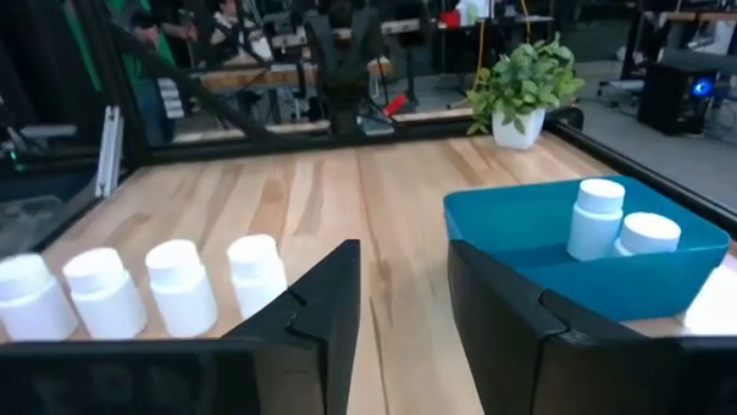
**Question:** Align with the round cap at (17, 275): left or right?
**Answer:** left

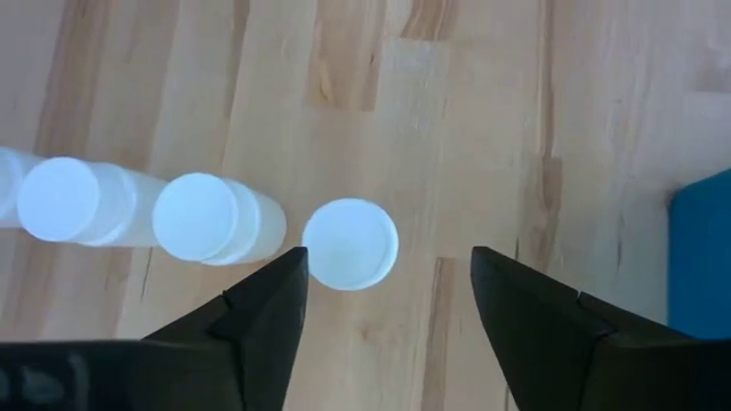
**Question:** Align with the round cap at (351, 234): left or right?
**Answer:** left

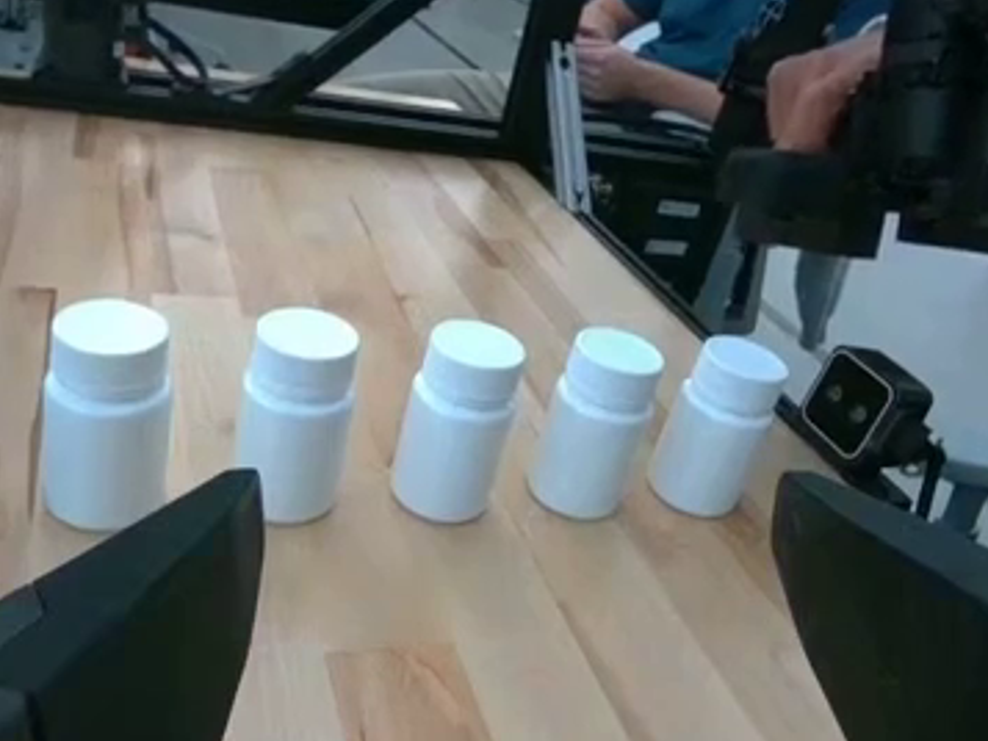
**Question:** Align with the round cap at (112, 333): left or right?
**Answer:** left

